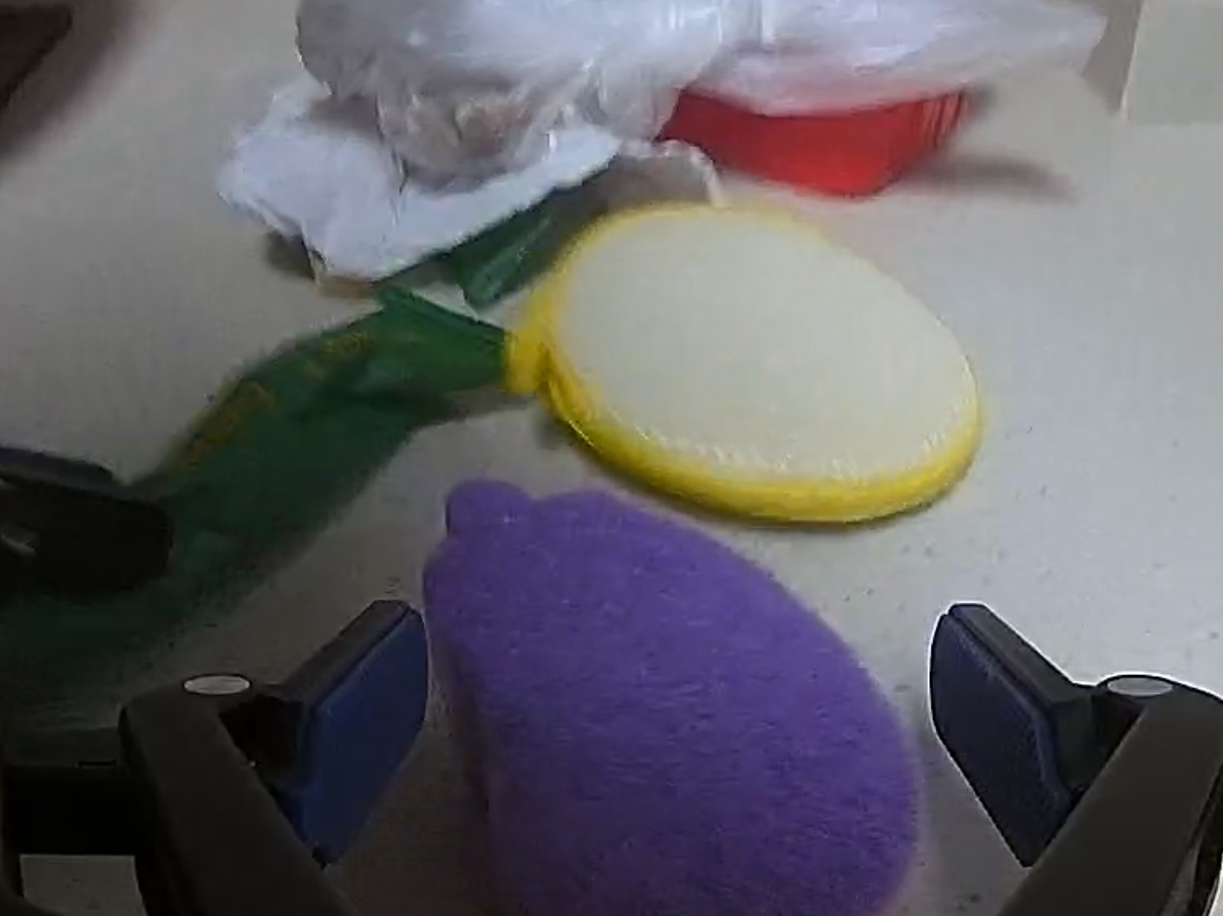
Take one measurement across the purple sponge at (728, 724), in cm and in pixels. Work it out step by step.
Actual size ≈ 7.1 cm
Edges: (455, 724), (899, 724)
Size in pixels = 899 − 455 = 444 px
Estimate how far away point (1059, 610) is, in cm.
25.1
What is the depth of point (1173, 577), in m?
0.259
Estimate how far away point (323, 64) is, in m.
0.314
